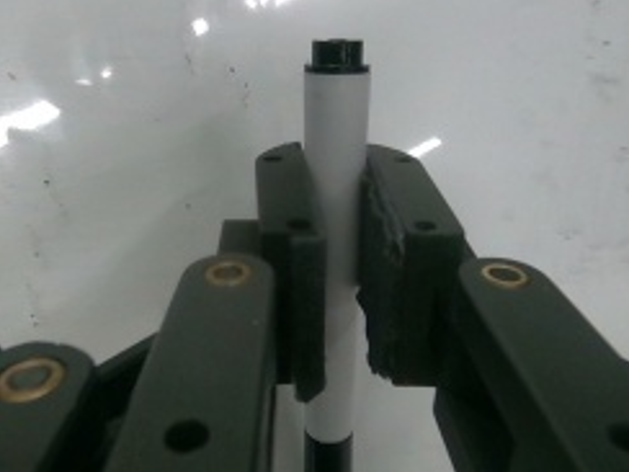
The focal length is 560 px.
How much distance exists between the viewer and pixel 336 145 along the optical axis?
9.6 centimetres

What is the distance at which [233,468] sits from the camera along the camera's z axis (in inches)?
1.96

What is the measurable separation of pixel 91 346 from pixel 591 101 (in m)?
0.136

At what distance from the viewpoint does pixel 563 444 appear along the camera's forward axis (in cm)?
5.3

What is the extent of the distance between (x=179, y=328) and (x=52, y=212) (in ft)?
0.176

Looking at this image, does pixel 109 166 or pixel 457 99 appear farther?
pixel 457 99

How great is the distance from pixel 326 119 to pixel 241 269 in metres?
0.031

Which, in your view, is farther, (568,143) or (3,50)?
(568,143)

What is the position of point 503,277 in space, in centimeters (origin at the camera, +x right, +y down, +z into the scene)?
(2.8, 0.6, 8.2)

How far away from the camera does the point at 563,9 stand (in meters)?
0.142

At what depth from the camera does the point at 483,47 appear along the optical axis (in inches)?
5.32

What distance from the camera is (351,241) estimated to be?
103mm

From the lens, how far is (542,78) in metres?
0.142

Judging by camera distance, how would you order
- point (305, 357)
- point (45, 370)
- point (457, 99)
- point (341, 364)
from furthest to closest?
point (457, 99) → point (341, 364) → point (305, 357) → point (45, 370)

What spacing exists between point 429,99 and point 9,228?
0.308ft

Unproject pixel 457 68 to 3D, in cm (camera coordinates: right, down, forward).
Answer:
(3.4, -3.9, 13.3)

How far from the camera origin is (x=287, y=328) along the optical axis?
3.38 inches
